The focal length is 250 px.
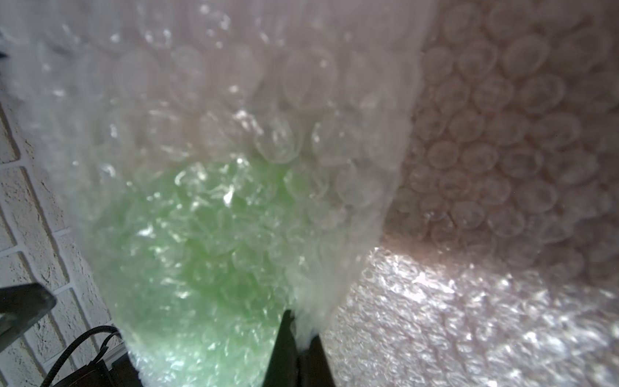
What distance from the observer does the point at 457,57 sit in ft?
0.237

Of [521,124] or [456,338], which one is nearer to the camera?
[521,124]

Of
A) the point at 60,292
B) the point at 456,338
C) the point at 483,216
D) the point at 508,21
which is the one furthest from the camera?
the point at 60,292

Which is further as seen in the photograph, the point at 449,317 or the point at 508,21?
the point at 449,317

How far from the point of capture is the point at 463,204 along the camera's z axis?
87 mm

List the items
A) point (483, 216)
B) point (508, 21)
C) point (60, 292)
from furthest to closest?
point (60, 292) > point (483, 216) > point (508, 21)

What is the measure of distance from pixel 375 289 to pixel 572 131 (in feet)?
0.286

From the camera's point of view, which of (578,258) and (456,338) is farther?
(456,338)

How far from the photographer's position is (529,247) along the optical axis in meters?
0.081

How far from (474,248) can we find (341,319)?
80 mm

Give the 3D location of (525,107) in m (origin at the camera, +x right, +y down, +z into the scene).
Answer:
(0.059, -0.022, 0.068)

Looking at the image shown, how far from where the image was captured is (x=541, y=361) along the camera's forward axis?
0.090 meters

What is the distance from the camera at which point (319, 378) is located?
0.071 metres

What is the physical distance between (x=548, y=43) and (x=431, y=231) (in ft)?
0.199

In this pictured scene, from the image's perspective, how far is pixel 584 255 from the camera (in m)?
0.074

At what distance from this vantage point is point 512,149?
7.3cm

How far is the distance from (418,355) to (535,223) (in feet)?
0.251

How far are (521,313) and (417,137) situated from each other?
0.220 feet

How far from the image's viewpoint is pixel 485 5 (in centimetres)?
6.5

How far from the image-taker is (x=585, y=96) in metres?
0.062

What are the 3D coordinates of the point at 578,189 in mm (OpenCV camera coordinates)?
(73, -1, 69)

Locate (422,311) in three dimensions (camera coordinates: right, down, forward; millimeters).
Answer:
(48, 47, 110)
